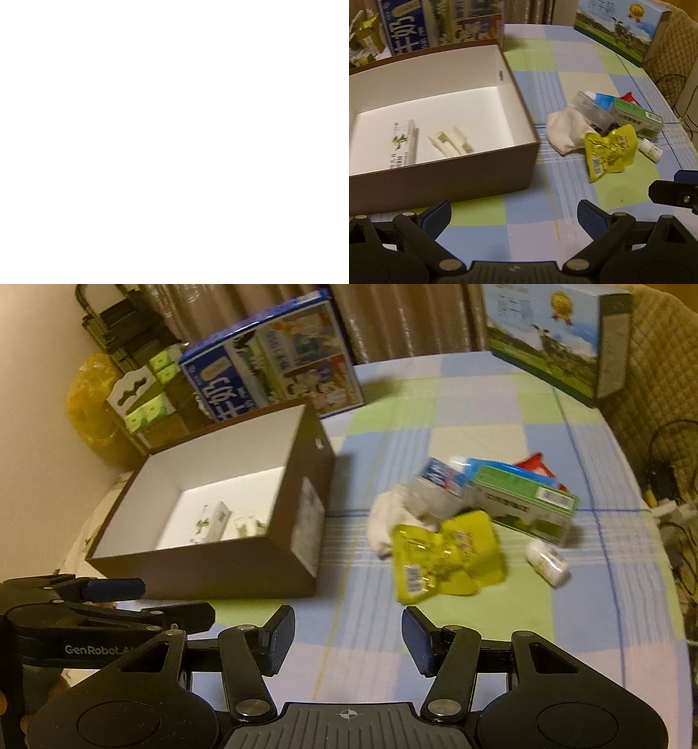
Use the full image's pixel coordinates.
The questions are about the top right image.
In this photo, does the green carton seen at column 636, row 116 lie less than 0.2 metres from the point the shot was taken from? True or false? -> false
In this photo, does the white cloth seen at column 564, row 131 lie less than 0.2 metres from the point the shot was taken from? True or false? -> false
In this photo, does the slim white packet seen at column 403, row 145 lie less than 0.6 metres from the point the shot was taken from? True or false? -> true
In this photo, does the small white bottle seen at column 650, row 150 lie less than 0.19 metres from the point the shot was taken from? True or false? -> false
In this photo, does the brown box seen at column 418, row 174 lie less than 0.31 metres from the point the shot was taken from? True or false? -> true
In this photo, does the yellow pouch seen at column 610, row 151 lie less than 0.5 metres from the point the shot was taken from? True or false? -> true
